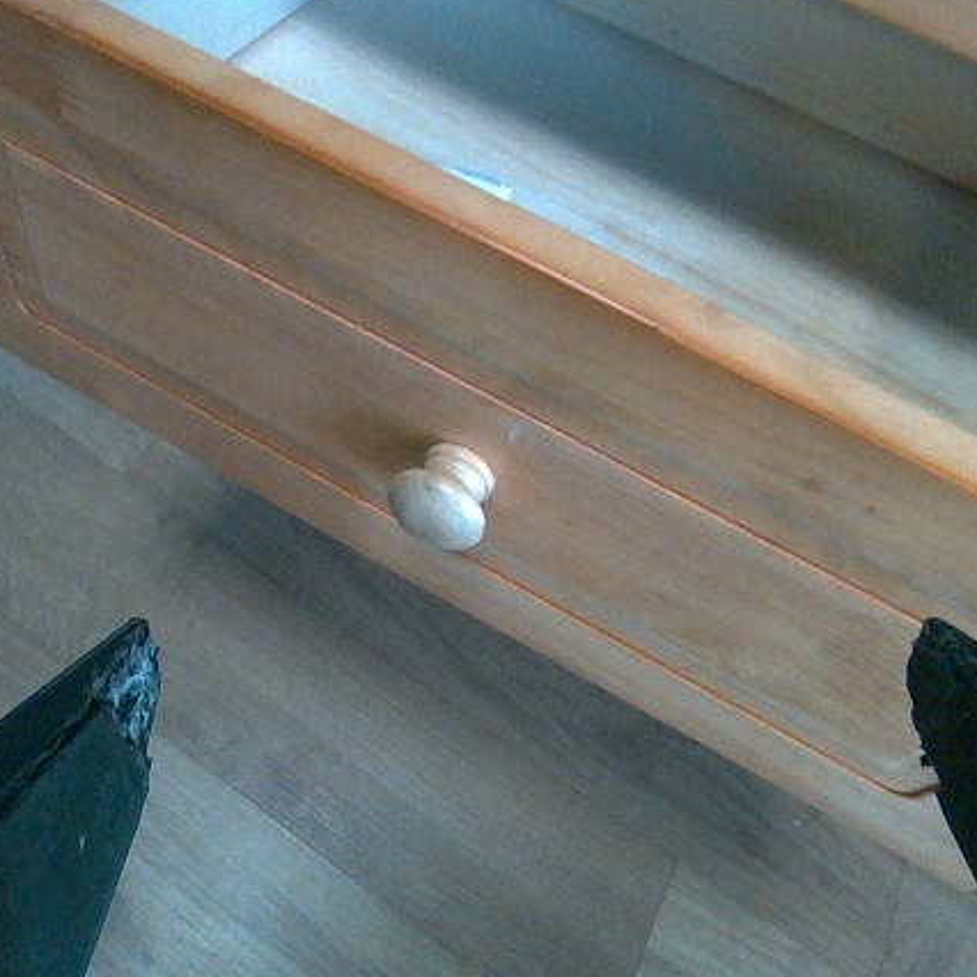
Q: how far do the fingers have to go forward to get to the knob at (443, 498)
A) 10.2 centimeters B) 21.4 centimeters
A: A
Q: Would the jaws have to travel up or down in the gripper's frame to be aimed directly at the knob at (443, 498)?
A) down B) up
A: A
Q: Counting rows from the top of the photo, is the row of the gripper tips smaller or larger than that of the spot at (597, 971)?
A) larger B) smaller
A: B
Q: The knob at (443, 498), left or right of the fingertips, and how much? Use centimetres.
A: Left 0.9 centimeters
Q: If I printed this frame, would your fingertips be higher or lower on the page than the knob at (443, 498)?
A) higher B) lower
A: B
